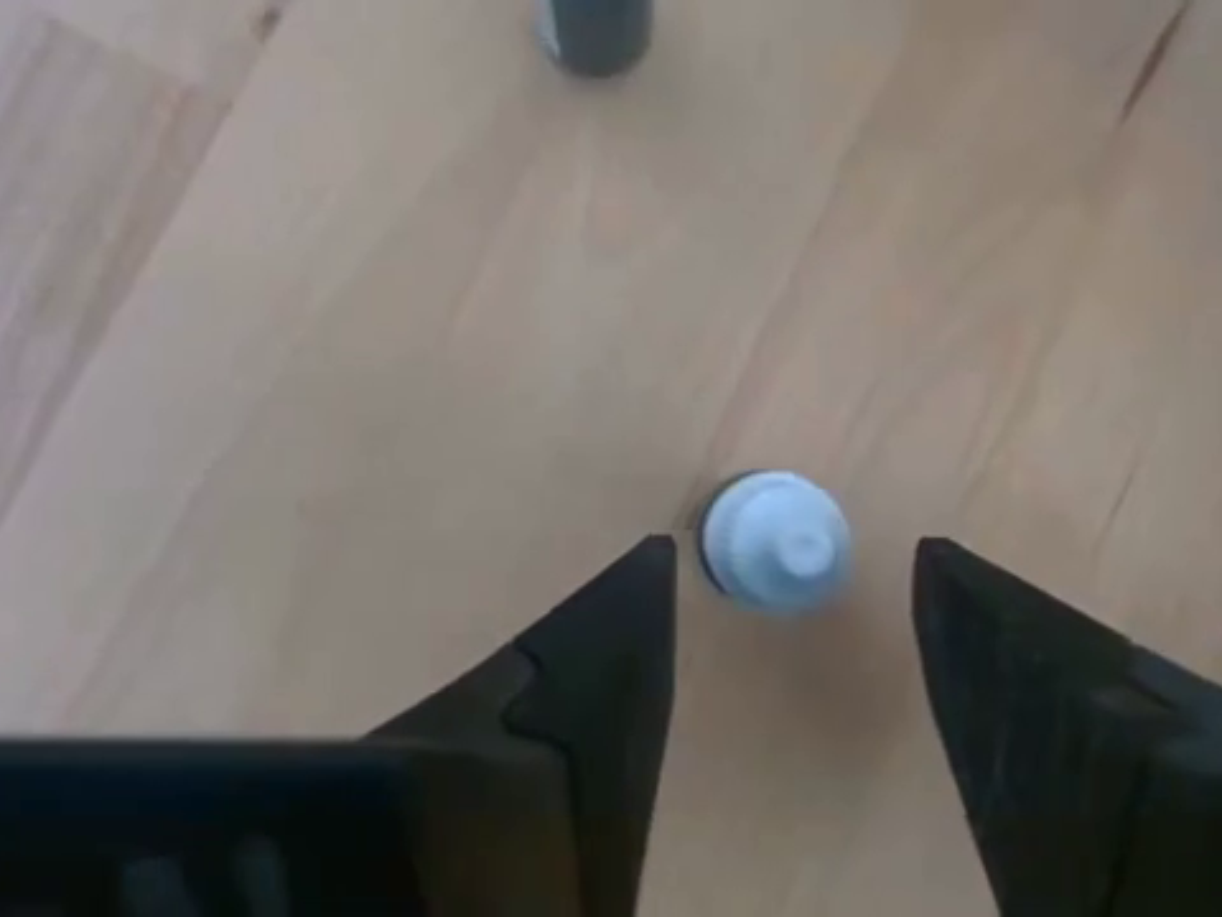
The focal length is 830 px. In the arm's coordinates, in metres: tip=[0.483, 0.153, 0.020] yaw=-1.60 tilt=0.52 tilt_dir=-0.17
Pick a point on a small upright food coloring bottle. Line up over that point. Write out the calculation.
Small upright food coloring bottle: pixel (777, 541)
Spot straight below the gripper: (791, 600)
Offset right in the image ≈ -0.002 m
Offset up in the image ≈ 0.008 m
Image right, in the arm's axes = (cos(yaw), sin(yaw)) = (cos(-1.60), sin(-1.60)) = (-0.029, -1.000)
Image up, in the arm's axes = (-sin(yaw), cos(yaw)) = (1.000, -0.029)
Move = offset right * image right + offset up * image up = -0.002 * (-0.029, -1.000) + 0.008 * (1.000, -0.029) = (0.008, 0.002) m
Target = tip + move = (0.483, 0.153) + (0.008, 0.002) = (0.491, 0.155) m
Distance to move = sqrt(0.008^2 + 0.002^2) = 0.008 m
Lined up before the move (within 0.02 m)? 0.008 < 0.02, so yes
